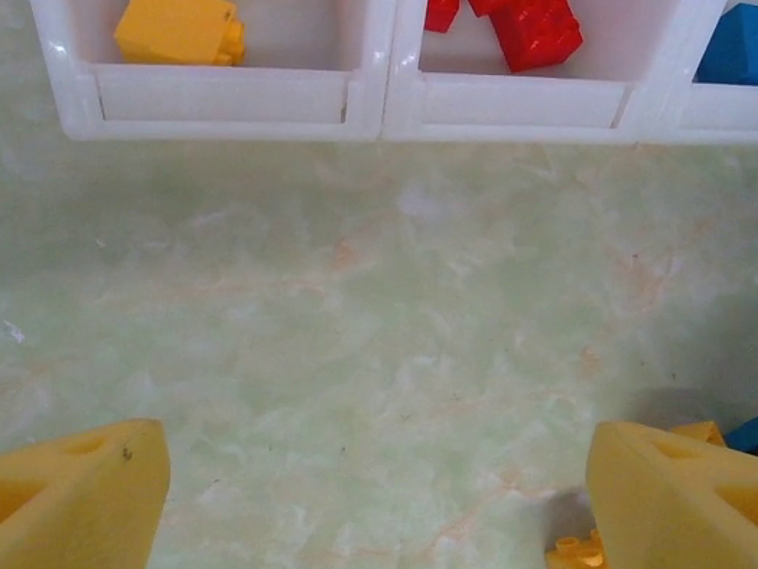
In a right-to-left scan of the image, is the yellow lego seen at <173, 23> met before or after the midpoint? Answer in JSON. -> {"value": "after"}
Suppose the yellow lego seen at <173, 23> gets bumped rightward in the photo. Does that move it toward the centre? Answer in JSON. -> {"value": "yes"}
